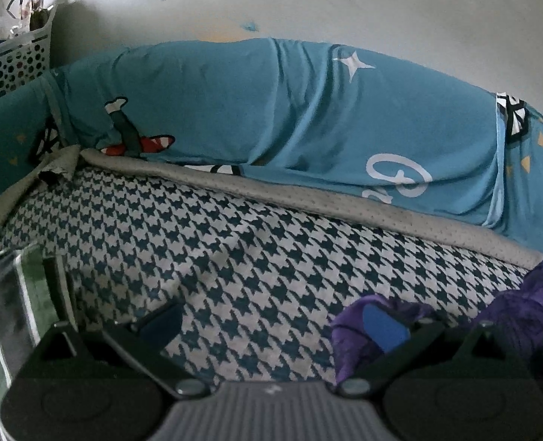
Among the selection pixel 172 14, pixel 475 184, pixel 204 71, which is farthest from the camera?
pixel 172 14

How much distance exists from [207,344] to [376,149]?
0.841 ft

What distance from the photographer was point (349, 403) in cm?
5.2

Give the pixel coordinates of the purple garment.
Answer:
[528, 306]

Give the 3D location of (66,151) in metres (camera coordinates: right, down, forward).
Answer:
(-0.344, -0.123, 0.368)

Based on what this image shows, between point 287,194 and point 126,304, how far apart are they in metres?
0.196

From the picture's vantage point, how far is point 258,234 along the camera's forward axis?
26.9 cm

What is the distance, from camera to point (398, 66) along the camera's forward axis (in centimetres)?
25.4

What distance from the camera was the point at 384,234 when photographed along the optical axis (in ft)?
0.919

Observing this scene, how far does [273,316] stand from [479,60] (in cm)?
41.9

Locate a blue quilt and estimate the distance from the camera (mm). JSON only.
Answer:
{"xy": [304, 112], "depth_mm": 295}

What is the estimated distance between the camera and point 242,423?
4.6cm

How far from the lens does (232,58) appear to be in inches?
11.55

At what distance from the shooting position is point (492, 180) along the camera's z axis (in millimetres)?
244

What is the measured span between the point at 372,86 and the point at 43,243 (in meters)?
0.409

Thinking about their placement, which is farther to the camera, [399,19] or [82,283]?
[399,19]

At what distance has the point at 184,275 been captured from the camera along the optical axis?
0.226m

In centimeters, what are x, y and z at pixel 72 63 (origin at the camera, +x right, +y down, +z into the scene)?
(-37.1, -30.3, 36.2)

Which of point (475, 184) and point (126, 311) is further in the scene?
point (475, 184)

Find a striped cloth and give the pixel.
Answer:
(0,318)
